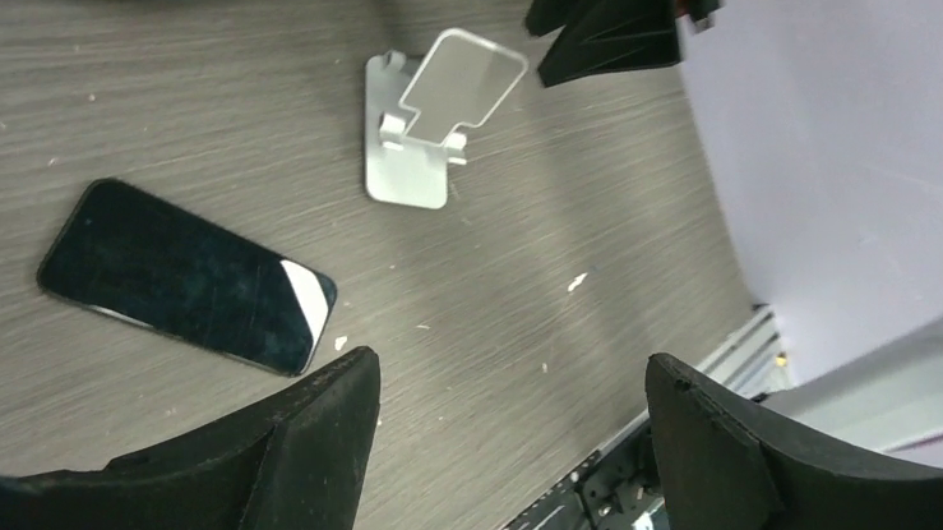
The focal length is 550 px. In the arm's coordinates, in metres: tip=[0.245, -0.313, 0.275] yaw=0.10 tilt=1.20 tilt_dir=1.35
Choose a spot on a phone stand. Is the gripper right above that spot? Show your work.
Phone stand: pixel (435, 93)
Going straight down, the gripper lands at: (260, 394)
Gap right in the picture ≈ 0.068 m
Gap up in the picture ≈ 0.192 m
Picture right, in the arm's axes = (cos(yaw), sin(yaw)) = (cos(0.10), sin(0.10)) = (0.995, 0.100)
Picture up, in the arm's axes = (-sin(yaw), cos(yaw)) = (-0.100, 0.995)
Move = gap right × picture right + gap up × picture up = 0.068 × (0.995, 0.100) + 0.192 × (-0.100, 0.995) = (0.048, 0.198) m
Target = tip + move = (0.245, -0.313) + (0.048, 0.198) = (0.293, -0.115) m
Length of the move = √(0.048² + 0.198²) = 0.204 m
Lined up (within 0.02 m)? 0.204 ≥ 0.02, so no
